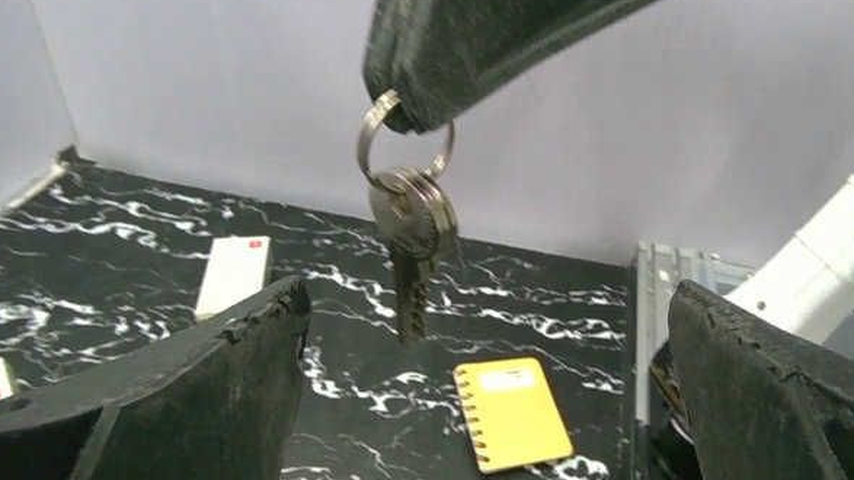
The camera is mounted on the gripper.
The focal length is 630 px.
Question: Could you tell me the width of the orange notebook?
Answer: 7.9 cm wide.

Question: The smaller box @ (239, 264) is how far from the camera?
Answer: 62.5 cm from the camera.

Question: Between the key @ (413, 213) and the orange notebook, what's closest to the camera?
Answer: The key, by the look of it.

